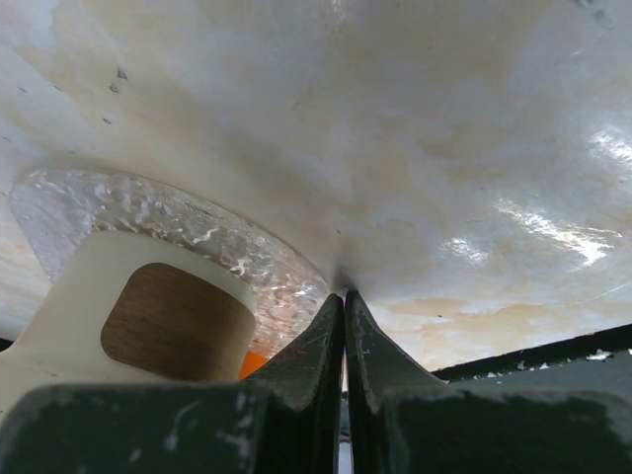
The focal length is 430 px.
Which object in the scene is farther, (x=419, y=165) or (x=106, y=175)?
(x=106, y=175)

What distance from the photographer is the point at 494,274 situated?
10.9cm

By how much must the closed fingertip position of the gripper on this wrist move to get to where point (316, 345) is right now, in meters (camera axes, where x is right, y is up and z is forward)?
(-0.010, -0.002, -0.053)

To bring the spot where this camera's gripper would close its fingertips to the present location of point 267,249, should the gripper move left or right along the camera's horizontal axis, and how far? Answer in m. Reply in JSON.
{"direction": "left", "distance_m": 0.025}

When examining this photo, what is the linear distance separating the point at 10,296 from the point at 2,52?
28.3 centimetres

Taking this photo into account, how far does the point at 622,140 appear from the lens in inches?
2.47

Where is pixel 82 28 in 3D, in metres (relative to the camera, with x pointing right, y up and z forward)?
(-0.040, 0.036, 0.078)

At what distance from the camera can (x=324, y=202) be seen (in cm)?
10.3

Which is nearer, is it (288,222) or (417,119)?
(417,119)

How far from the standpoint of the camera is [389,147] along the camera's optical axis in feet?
0.264

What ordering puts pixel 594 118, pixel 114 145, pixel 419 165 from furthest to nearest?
pixel 114 145 > pixel 419 165 > pixel 594 118

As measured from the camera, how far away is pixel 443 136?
0.074 meters

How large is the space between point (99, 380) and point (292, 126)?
84mm

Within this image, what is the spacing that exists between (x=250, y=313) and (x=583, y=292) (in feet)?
0.349

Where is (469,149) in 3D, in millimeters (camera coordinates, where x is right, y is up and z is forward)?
(28, 16, 75)

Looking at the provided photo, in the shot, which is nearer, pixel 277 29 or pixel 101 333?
pixel 277 29

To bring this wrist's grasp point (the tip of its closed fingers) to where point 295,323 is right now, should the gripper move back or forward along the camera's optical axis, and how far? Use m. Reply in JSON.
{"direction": "forward", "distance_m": 0.031}

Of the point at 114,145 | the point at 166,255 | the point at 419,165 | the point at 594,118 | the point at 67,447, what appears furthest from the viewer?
the point at 166,255

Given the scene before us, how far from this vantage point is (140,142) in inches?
4.08

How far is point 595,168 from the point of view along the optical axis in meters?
0.069

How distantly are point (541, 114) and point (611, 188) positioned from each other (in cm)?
2.2

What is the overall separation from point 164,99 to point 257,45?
28mm

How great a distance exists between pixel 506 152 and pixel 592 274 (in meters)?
0.046

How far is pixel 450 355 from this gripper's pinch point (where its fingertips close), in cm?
6.0

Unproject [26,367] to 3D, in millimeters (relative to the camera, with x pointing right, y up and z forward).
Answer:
(-74, -34, 116)

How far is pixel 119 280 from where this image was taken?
13.0 centimetres

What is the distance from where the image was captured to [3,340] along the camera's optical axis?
1.909 ft
